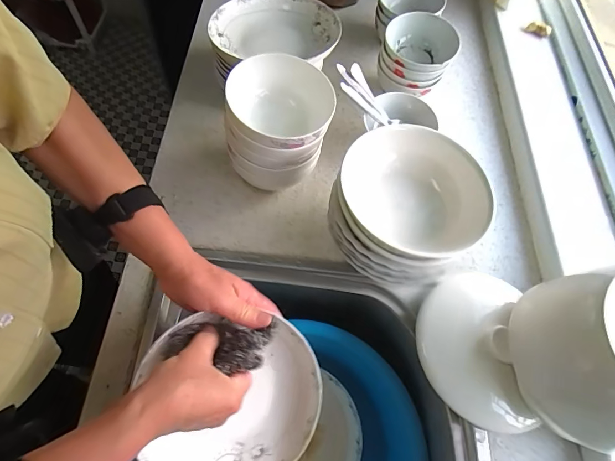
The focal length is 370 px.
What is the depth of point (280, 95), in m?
0.435
